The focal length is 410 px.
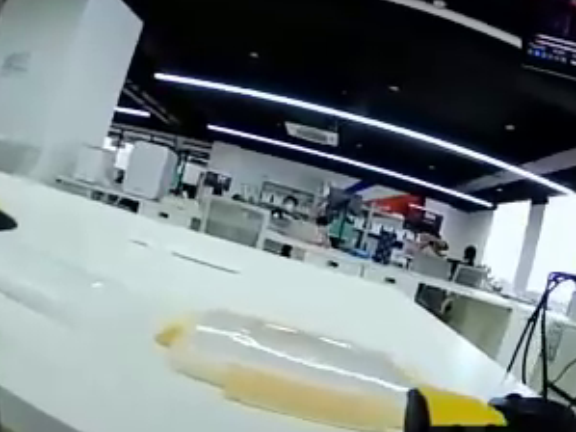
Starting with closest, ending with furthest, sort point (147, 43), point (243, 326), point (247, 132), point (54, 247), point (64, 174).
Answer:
point (243, 326)
point (54, 247)
point (64, 174)
point (147, 43)
point (247, 132)

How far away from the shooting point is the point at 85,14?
293.3 centimetres

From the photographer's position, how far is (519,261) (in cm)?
511.6

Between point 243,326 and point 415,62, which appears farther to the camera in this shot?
point 415,62

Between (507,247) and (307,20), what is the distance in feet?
13.42

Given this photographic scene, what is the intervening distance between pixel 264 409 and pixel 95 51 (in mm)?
3842

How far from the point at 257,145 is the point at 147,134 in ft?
4.78

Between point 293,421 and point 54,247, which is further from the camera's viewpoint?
point 54,247

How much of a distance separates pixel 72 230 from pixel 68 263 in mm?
257

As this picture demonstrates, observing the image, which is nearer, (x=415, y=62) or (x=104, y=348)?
(x=104, y=348)

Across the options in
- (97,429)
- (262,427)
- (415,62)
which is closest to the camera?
(97,429)

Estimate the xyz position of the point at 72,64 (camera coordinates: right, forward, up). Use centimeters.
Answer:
(-179.8, 295.0, 133.1)

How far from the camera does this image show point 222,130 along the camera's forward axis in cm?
535.3

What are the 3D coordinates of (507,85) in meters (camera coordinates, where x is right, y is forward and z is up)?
(2.274, 3.509, 1.260)

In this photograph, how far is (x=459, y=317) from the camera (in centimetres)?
333.6

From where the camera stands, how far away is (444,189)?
5488 mm

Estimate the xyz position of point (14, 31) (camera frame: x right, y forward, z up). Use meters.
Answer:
(-2.489, 2.896, 1.796)

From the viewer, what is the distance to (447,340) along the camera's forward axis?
0.62 m

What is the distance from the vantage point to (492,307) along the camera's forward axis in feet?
9.55

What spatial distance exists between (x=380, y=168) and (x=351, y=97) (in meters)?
1.17

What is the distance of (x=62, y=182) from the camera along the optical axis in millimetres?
2898

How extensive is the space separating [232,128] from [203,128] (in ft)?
1.30

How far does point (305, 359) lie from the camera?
33.9 cm
